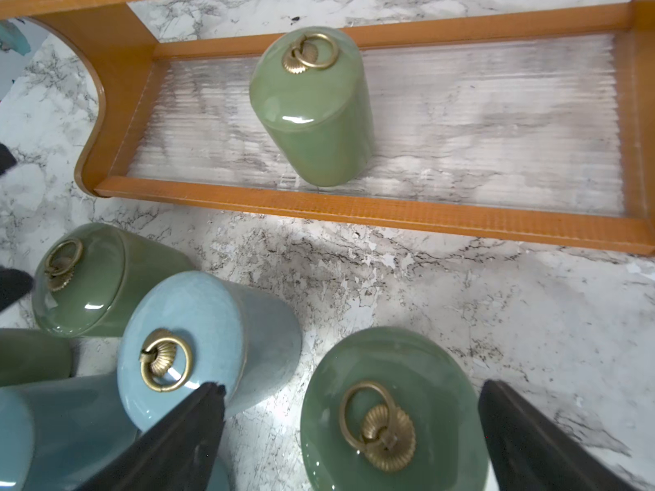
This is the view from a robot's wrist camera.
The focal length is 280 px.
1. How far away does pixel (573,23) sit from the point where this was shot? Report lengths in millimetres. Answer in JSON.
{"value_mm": 203}
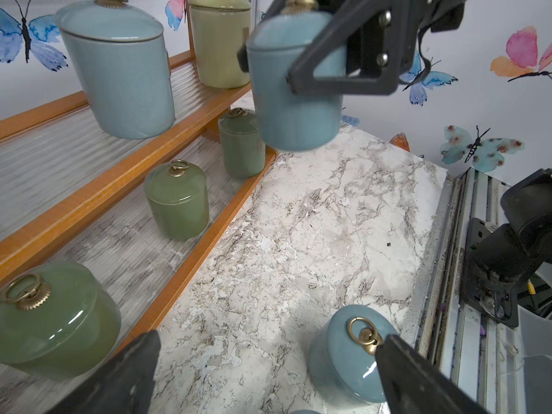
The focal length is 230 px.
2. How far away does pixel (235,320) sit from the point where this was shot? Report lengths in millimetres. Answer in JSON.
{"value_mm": 282}
